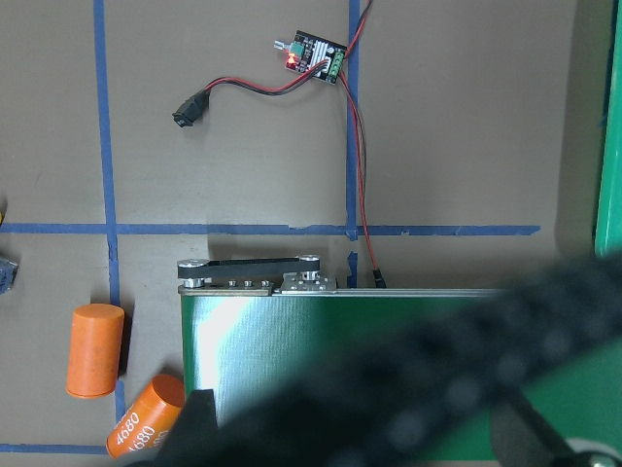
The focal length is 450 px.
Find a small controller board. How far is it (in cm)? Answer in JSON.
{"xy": [307, 51], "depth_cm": 42.1}
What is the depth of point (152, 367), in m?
0.48
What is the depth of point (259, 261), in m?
0.41
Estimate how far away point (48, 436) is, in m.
0.49
